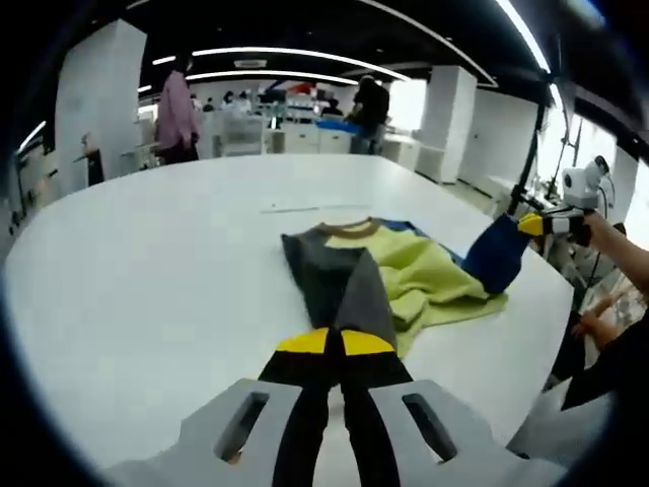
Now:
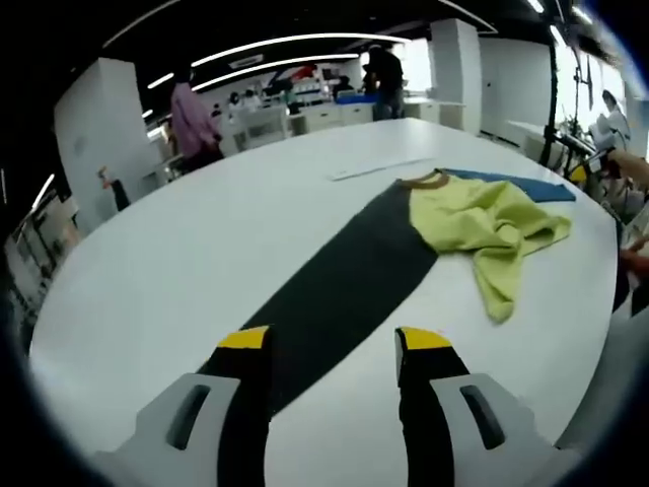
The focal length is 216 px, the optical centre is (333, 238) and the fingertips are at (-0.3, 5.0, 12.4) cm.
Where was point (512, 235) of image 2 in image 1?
[413, 305]
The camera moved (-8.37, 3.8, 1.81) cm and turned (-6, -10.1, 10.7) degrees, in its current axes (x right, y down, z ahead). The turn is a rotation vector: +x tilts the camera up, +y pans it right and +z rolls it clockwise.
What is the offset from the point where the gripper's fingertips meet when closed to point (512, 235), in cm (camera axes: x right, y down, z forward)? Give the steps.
In image 1: (413, 305)
Lens distortion: too large to triangulate
Depth by eye ≈ 21.6 cm
Right of the camera ≈ 24.1 cm
Down from the camera ≈ -0.4 cm
From the fingertips = (right, down, depth) − fingertips = (24.1, -0.4, 21.6) − (-0.3, 5.0, 12.4) = (24.4, -5.4, 9.2) cm
Is that point where the fingertips would close? no
